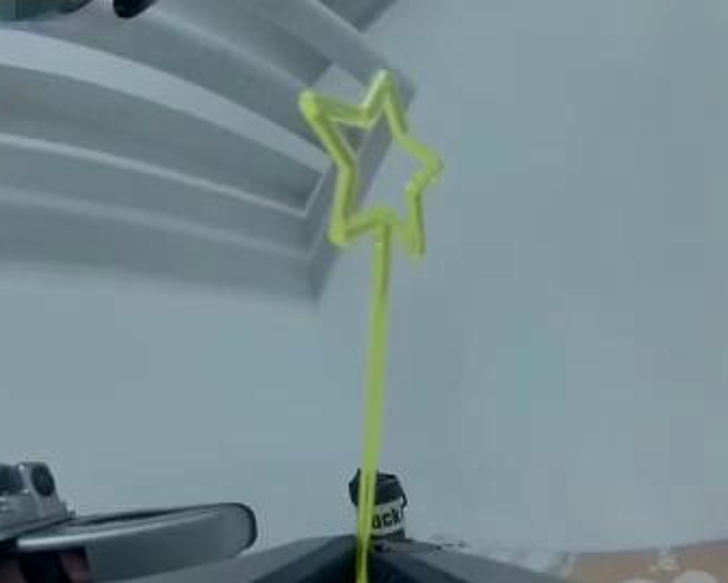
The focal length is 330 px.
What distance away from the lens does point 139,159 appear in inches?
33.52

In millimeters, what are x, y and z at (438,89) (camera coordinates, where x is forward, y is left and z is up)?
(837, -193, 542)

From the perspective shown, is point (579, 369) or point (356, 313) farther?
point (356, 313)

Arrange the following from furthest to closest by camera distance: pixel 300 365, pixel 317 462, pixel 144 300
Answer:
pixel 300 365 > pixel 317 462 > pixel 144 300

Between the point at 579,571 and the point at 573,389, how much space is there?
29.1 centimetres

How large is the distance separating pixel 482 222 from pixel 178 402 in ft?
2.502

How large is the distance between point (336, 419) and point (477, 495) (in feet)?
1.478

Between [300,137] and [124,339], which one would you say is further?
[300,137]

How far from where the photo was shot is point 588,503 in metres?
0.394

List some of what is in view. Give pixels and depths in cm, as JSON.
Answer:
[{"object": "star stick", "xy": [369, 185], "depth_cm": 95.5}]

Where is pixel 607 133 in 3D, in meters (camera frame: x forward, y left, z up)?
(0.518, -0.436, 0.312)

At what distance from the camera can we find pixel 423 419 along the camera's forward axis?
2.170 feet

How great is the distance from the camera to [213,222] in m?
0.925

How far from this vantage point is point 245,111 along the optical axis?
90.3cm

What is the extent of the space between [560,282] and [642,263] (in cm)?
14.0

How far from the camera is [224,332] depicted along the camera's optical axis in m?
0.796

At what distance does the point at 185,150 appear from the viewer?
3.057ft

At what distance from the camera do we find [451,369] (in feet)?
2.112
